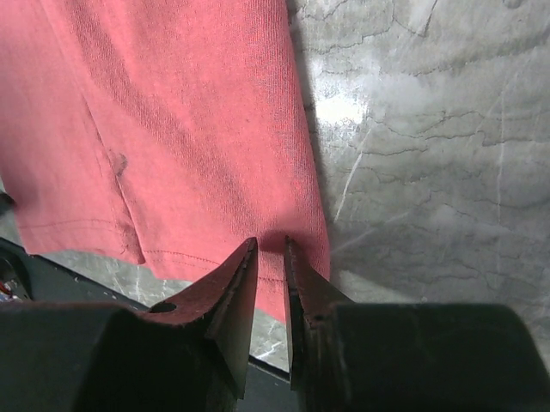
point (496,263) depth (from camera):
11.3 cm.
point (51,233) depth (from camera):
25.2 cm.
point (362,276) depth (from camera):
14.5 cm.
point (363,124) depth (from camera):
11.4 cm.
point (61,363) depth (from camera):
3.0 cm.
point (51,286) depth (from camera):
34.7 cm.
